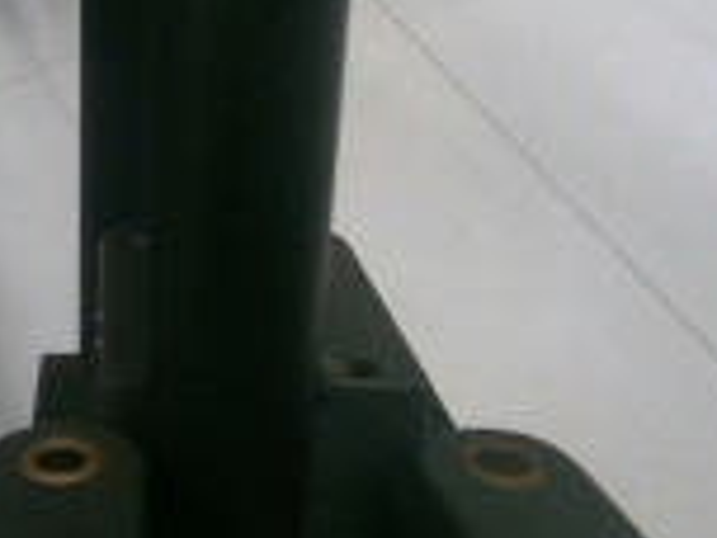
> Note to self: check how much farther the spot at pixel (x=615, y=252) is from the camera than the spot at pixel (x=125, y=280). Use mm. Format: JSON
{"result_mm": 159}
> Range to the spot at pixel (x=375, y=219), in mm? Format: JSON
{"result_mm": 251}
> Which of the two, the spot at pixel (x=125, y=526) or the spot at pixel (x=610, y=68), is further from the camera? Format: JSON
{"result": "spot at pixel (x=610, y=68)"}
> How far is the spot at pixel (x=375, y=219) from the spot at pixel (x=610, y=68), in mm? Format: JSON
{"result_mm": 76}
